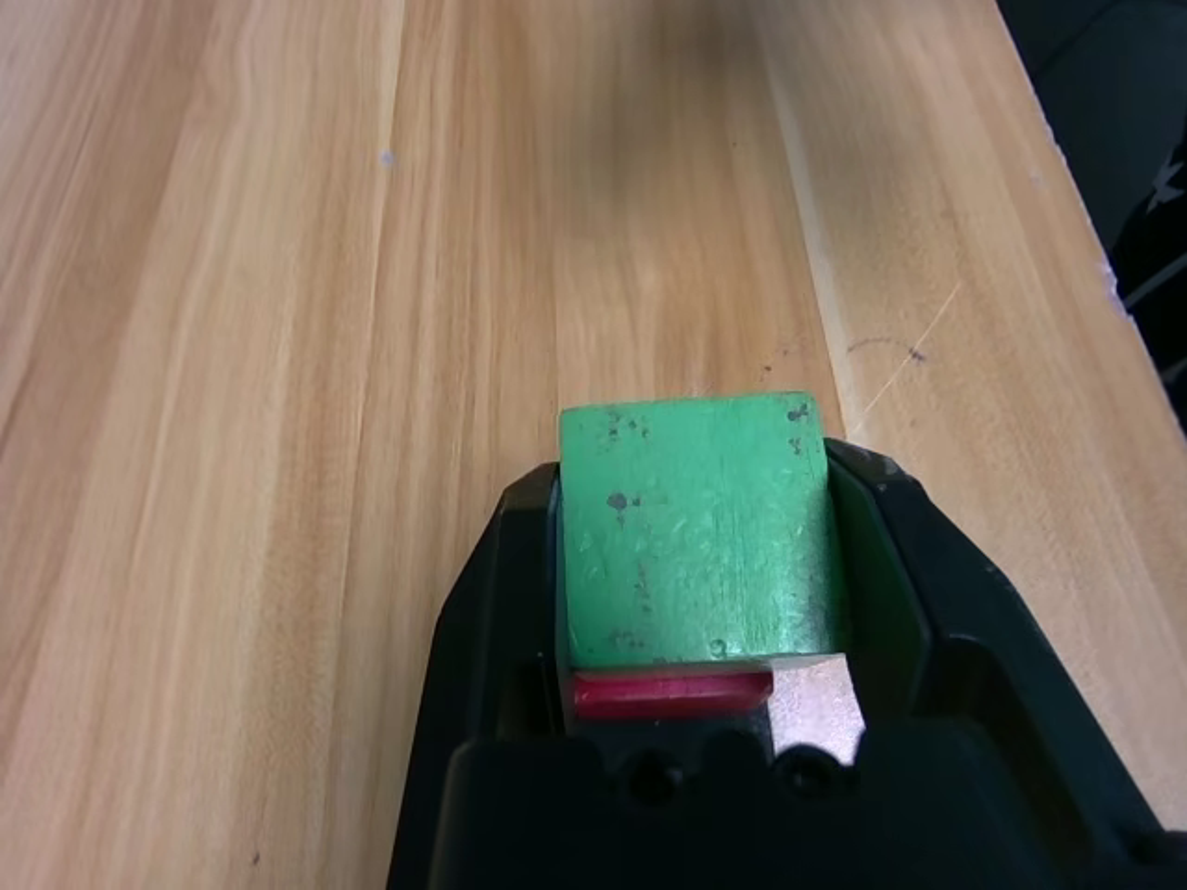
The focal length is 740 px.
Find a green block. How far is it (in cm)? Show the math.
Position in the image: (701, 560)
Edge pixels: (691, 401), (709, 664)
Apparent span = sqrt((709 - 691)**2 + (664 - 401)**2) = 264 px
True span ~ 4.1 cm
Distance from the camera = focal length * true span / apparent span = 740 * 4.1 / 264 = 11.5 cm
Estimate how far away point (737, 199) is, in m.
0.243
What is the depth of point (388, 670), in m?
0.183
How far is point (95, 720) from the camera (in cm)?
17.9
